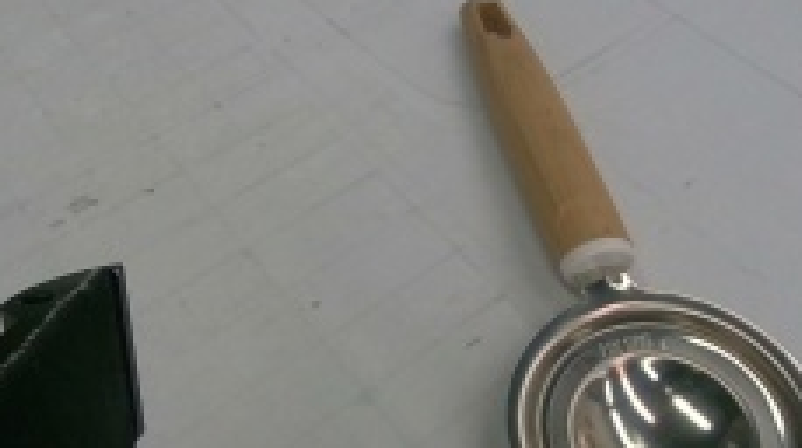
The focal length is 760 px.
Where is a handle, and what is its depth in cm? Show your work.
Position in the image: (569, 204)
Edge pixels: (505, 156), (574, 122)
Size in pixels = sqrt((574 - 505)^2 + (156 - 122)^2) = 77 px
True size: about 2.2 cm
Depth = focal length * true size / size in pixels = 760 * 2.2 / 77 = 21.7 cm
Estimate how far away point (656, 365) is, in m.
0.189
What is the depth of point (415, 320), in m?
0.203
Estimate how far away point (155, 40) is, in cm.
27.8
